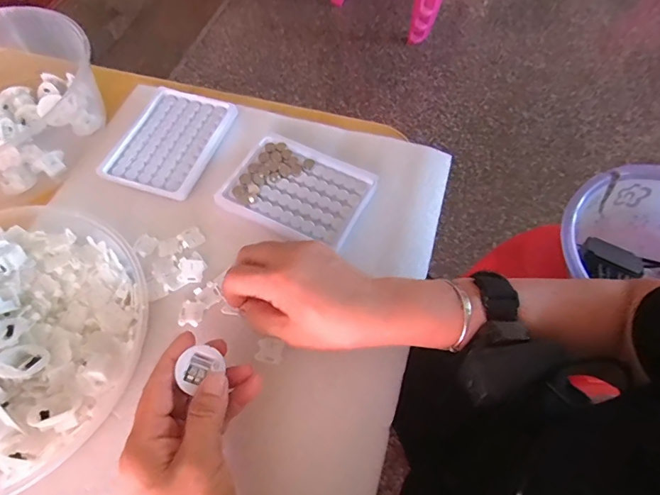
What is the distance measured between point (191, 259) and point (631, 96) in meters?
1.756

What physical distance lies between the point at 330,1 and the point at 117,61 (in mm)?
934

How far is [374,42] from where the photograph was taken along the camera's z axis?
65.51 inches

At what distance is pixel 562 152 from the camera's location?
1387 millimetres

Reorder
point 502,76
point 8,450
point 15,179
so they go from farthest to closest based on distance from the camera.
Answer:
point 502,76
point 15,179
point 8,450

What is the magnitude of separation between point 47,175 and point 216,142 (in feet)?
0.563

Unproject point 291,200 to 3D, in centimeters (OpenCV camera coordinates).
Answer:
(-3.7, -4.5, 39.1)

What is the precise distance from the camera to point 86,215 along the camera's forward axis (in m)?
0.354

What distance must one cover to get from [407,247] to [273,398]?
0.178 meters

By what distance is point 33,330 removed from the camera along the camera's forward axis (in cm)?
32.0

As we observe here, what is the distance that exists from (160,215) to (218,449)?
236 millimetres

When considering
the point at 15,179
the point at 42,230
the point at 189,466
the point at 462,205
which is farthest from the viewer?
the point at 462,205

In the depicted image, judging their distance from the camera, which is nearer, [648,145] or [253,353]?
[253,353]

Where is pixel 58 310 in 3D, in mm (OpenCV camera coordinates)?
(-223, 52, 339)

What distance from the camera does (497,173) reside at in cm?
134.1

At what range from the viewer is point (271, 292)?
0.285 meters

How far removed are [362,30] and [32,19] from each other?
150.0 cm

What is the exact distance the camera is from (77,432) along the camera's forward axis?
0.963 ft

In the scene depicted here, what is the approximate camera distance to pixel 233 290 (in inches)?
11.68

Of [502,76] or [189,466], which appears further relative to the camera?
[502,76]

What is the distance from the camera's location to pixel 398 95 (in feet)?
4.961

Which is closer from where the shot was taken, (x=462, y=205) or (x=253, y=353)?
(x=253, y=353)

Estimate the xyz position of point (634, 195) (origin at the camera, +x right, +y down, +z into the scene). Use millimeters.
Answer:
(486, -83, 657)
